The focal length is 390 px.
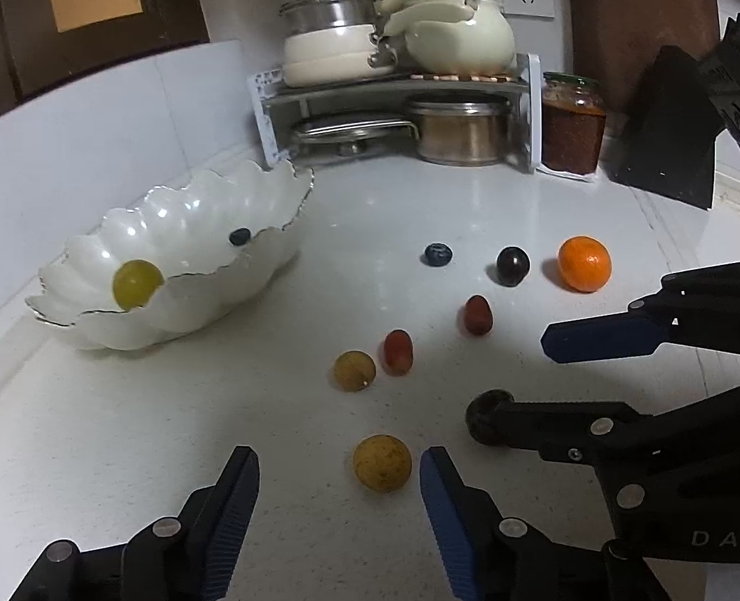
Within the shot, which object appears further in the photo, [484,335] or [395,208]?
[395,208]

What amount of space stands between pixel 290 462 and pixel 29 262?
14.53 inches

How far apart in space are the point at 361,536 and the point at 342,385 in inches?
3.41

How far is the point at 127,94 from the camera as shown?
36.7 cm

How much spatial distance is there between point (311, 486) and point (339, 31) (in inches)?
21.40

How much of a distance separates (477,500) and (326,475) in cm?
11.0

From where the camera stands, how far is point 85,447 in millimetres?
196

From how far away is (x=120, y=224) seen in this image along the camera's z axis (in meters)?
0.376

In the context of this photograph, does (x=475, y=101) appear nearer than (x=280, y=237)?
No

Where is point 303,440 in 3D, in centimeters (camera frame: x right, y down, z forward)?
(-3.5, 7.4, 19.3)

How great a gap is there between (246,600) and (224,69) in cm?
66.1

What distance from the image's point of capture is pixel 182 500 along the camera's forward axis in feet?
0.541

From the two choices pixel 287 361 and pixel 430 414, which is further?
pixel 287 361

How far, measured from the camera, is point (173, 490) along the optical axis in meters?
0.170

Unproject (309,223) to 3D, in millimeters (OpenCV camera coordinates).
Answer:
(-65, -86, 413)

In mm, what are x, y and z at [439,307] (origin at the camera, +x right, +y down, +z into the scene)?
(49, 4, 270)

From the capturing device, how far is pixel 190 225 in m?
0.412

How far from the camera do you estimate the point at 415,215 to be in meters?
0.400

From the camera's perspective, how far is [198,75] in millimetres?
464

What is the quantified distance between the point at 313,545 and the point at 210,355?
0.160 m

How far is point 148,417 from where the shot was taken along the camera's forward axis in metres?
0.214

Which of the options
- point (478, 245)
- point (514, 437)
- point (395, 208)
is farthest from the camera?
point (395, 208)

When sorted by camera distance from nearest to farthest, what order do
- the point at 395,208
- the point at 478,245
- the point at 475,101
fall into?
the point at 478,245, the point at 395,208, the point at 475,101
